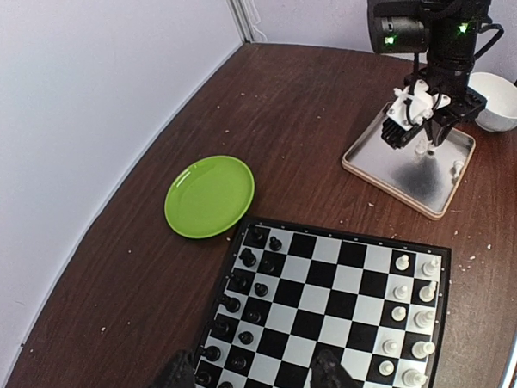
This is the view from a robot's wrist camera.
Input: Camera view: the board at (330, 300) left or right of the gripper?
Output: right
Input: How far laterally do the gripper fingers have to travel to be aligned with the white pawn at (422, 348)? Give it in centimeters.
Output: 18.2 centimeters to the right
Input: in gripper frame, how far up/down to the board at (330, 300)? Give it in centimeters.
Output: 13.2 centimeters down
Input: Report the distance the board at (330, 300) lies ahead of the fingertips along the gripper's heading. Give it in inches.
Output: 7.2 inches
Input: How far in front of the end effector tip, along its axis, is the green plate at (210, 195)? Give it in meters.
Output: 0.364 meters
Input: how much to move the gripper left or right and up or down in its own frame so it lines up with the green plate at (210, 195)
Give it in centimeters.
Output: 6.7 centimeters to the left, then 7.3 centimeters down
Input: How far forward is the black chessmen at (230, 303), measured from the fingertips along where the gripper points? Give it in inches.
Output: 8.0 inches
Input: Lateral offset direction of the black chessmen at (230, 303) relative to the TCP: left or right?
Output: left
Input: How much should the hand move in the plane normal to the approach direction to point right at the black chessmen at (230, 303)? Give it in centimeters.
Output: 2.6 centimeters to the left, then 15.0 centimeters down
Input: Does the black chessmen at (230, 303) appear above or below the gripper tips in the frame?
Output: above
